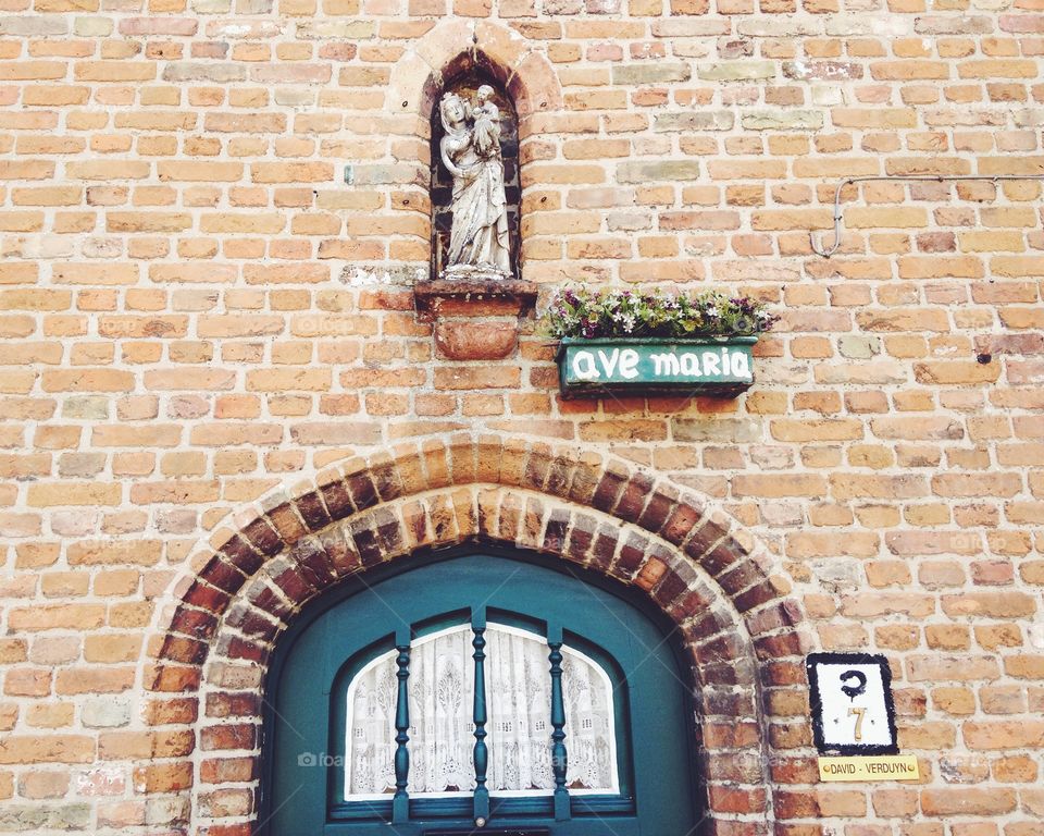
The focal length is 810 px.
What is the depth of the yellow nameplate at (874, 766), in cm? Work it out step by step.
Edges: (818, 769), (918, 767)
True size ≈ 32.3 cm
Size in pixels = √((918 - 818)² + (769 - 767)²) = 100 px
Depth = focal length · true size / size in pixels = 810 · 32.3 / 100 = 261.6 cm
